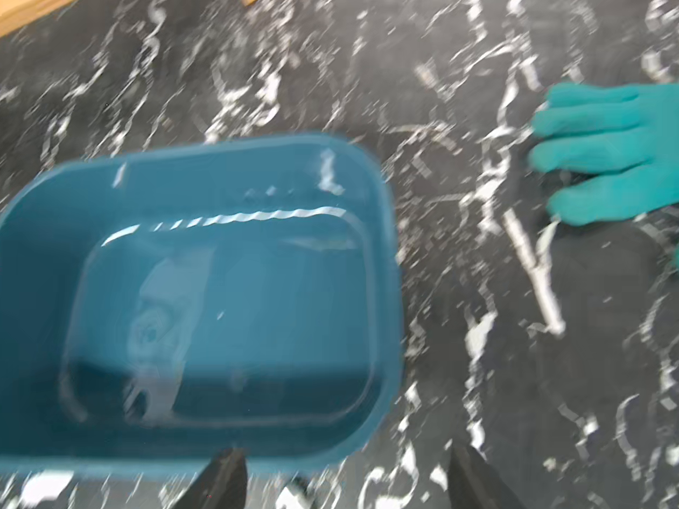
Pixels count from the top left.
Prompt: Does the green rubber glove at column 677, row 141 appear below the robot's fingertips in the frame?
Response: no

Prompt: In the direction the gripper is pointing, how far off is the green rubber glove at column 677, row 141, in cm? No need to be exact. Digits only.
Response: 17

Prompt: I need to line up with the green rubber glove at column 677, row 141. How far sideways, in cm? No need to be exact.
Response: right 20

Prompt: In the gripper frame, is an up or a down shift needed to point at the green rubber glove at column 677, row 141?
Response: up

